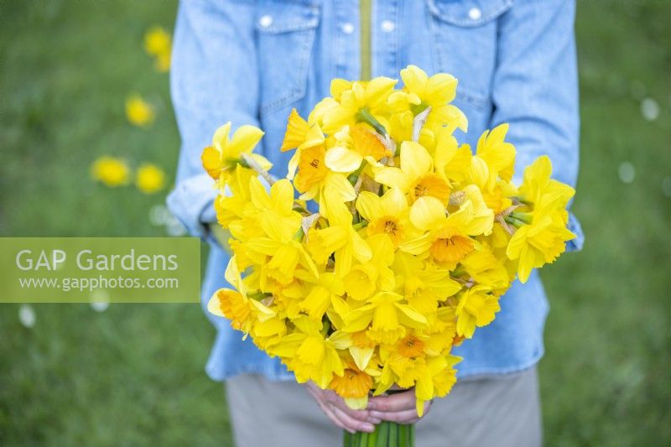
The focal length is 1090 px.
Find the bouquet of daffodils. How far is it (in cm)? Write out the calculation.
Pixel: (380, 236)
Edge pixels: (212, 310), (548, 159)
Span in the image = √((548 − 212)² + (310 − 159)²) = 368 px
Physical span ≈ 35.0 cm
Depth = focal length × physical span ÷ span in the image = 1090 × 35.0 ÷ 368 = 103.7 cm
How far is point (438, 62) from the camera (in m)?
1.36
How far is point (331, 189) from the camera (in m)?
1.02
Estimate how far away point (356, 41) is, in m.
1.37
